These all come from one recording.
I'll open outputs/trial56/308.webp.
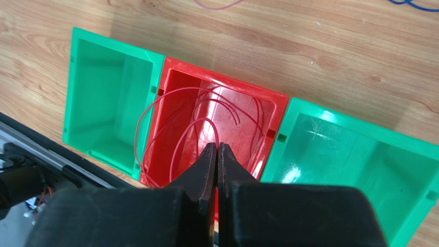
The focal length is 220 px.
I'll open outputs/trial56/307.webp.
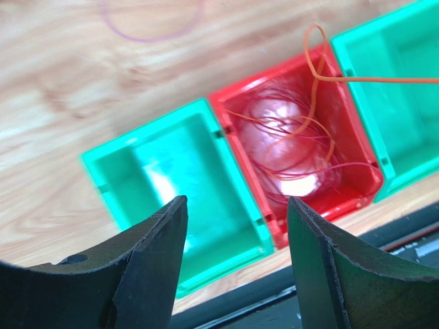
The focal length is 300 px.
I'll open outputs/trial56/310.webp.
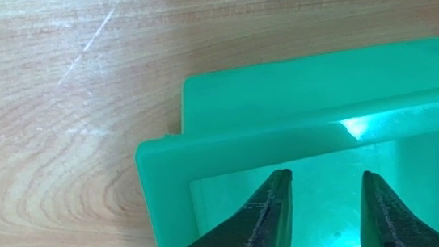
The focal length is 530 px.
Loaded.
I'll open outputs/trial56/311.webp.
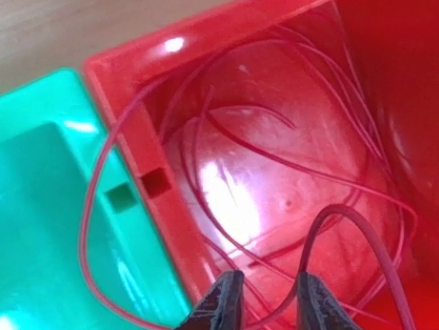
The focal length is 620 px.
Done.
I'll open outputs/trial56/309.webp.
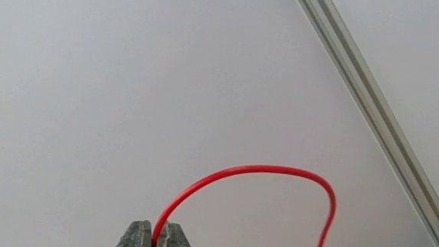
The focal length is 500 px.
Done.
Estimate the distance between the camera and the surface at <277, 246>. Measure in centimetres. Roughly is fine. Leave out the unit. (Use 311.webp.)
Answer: 27
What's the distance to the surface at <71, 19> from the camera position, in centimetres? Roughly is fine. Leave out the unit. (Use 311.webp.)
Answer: 23
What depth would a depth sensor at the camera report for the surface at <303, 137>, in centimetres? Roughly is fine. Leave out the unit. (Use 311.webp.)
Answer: 26
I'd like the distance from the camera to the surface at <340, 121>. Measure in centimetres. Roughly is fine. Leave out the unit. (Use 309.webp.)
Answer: 84
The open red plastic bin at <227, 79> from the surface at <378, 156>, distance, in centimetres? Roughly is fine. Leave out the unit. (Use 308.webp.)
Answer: 18
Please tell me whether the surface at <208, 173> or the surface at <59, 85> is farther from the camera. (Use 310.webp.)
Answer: surface at <59, 85>
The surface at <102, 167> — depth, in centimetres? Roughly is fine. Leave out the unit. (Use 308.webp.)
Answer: 37
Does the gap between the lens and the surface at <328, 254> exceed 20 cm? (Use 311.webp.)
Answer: yes
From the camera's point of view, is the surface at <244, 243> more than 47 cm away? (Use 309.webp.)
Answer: yes
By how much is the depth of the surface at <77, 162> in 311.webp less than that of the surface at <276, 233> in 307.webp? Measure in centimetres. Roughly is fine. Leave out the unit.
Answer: 12
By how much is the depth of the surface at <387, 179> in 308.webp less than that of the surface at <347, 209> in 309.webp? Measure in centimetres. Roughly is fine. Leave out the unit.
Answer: 66
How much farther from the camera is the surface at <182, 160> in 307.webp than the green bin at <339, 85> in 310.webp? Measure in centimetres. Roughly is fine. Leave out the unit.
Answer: 19
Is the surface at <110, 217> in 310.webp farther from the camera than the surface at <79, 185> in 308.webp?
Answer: no
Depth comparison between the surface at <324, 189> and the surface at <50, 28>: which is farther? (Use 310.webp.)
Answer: surface at <324, 189>
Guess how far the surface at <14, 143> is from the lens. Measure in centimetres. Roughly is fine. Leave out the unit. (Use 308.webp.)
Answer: 44
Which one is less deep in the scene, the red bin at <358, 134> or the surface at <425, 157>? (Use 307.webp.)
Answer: red bin at <358, 134>
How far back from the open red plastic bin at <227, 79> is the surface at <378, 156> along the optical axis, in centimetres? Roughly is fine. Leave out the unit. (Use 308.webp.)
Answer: 4
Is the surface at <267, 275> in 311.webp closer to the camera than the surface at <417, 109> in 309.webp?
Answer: yes
